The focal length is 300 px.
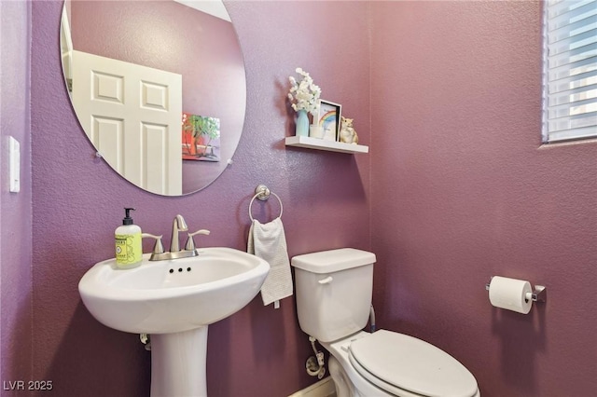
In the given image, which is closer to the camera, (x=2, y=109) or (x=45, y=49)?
(x=2, y=109)

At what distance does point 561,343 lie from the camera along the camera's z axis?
1.07 m

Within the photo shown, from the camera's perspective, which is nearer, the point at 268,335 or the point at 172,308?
the point at 172,308

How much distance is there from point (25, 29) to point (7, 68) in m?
0.30

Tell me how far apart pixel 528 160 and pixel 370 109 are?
84 cm

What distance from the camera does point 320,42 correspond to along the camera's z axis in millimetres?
1522

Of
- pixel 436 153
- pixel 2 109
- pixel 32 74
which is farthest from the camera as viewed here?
pixel 436 153

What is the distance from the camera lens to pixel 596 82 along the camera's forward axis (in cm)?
104

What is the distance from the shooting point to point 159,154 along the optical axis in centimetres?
109

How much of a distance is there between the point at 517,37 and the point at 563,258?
34.1 inches

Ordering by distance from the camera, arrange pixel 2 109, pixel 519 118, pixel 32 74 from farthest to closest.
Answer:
1. pixel 519 118
2. pixel 32 74
3. pixel 2 109

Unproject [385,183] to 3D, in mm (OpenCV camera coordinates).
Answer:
(486, -86, 1653)

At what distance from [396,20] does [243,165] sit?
1.17 metres

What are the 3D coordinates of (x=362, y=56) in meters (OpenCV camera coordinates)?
(0.37, -0.82, 1.71)

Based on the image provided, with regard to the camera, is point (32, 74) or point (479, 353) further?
point (479, 353)

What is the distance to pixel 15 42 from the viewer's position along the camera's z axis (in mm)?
708

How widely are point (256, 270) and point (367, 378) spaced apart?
592 mm

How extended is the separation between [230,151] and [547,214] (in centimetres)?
124

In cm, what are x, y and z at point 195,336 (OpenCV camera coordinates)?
(-31, 42, 90)

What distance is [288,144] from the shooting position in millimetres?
1373

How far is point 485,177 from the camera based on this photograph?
126 centimetres

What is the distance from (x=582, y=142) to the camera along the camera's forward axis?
1027 millimetres

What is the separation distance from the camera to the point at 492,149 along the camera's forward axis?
1246mm
